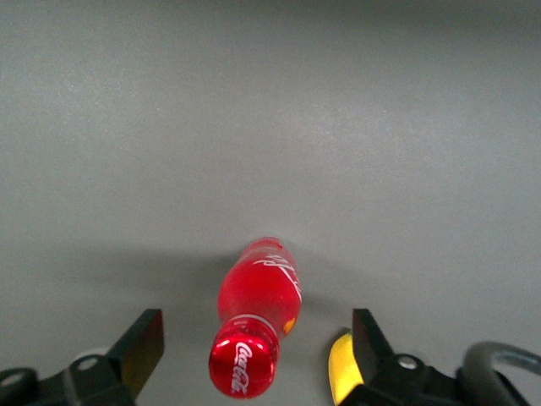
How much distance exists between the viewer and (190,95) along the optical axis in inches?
11.93

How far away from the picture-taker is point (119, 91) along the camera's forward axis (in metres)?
0.305

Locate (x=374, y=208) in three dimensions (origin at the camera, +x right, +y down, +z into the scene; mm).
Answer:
(93, 5, 304)

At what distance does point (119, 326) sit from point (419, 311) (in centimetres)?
28.8

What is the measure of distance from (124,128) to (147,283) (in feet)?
0.488

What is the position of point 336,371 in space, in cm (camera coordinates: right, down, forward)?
(5.3, 14.3, 27.5)

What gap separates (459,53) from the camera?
0.296 metres

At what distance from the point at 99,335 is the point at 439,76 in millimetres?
406

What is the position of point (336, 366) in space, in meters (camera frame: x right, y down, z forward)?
(0.053, 0.140, 0.277)

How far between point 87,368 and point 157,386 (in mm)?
263

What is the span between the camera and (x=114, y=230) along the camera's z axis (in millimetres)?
310

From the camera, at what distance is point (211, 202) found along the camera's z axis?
30.7 cm

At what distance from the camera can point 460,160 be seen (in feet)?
0.984

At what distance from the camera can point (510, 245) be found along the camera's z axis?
30.2cm

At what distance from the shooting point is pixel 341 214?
0.304 m

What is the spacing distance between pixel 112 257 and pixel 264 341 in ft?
0.793

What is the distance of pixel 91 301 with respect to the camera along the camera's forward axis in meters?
0.314

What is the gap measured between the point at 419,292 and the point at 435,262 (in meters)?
0.032
